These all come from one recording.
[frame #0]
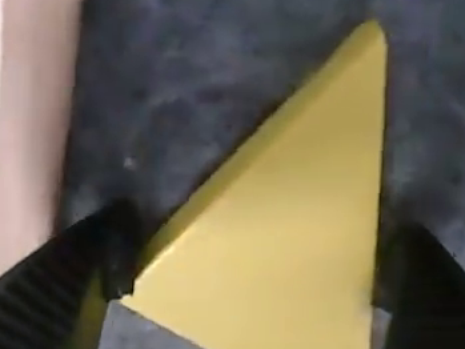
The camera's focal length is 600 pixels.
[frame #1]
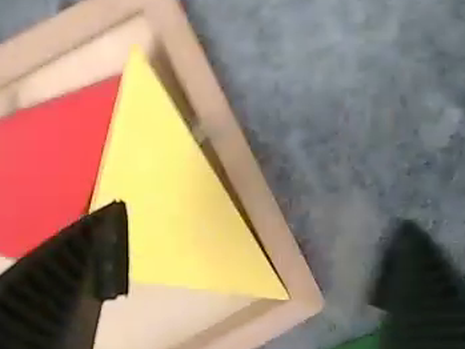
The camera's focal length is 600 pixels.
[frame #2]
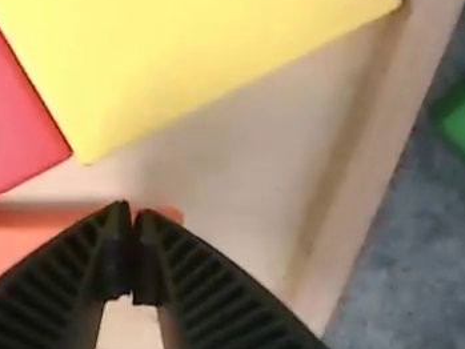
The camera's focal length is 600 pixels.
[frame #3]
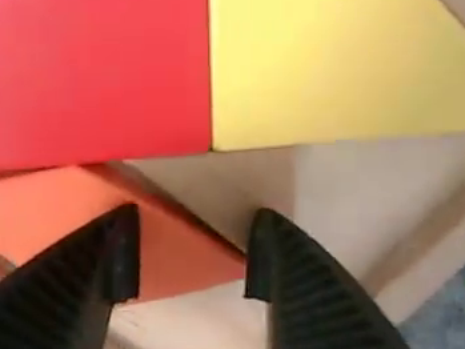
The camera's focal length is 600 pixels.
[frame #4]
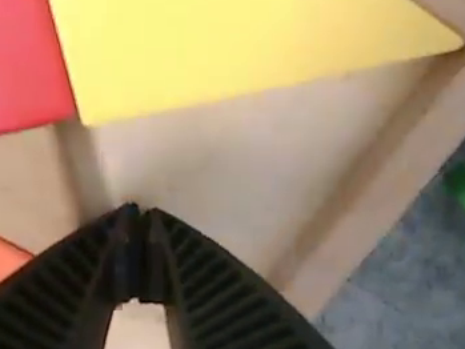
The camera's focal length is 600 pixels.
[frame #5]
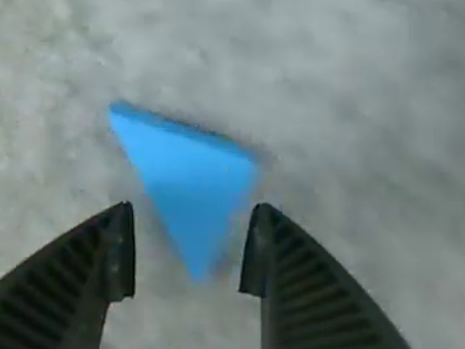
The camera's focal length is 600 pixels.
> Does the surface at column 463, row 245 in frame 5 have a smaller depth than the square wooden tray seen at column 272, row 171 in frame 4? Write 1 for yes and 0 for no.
0
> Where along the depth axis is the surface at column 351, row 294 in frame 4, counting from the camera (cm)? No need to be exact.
14
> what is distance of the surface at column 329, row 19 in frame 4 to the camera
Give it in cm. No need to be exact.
11
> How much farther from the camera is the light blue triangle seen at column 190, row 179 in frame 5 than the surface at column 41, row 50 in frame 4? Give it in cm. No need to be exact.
4
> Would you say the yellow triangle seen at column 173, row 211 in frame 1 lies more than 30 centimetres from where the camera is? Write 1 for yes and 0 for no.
0
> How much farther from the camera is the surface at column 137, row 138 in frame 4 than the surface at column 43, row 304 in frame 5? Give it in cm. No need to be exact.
2
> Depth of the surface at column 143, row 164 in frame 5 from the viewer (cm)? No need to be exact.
13
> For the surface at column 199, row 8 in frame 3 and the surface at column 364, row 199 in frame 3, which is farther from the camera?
surface at column 364, row 199 in frame 3
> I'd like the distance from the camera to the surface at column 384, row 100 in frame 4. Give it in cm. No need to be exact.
12
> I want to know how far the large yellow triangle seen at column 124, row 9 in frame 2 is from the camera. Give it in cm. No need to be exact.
11
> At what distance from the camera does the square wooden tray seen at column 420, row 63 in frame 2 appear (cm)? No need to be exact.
12
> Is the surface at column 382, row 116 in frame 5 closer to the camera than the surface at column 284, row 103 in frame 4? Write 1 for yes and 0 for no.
0
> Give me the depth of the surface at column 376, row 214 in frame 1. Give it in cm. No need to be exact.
21
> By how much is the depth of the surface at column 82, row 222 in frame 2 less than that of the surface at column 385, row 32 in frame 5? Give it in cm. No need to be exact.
3
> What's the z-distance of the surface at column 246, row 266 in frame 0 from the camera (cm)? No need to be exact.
11
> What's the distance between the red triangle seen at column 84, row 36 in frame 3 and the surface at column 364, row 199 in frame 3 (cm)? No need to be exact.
7
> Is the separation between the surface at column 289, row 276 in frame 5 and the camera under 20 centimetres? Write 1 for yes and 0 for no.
1
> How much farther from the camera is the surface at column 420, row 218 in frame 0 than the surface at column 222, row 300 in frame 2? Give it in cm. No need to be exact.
2
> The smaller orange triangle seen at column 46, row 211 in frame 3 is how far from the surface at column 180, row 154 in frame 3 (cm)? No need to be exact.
3
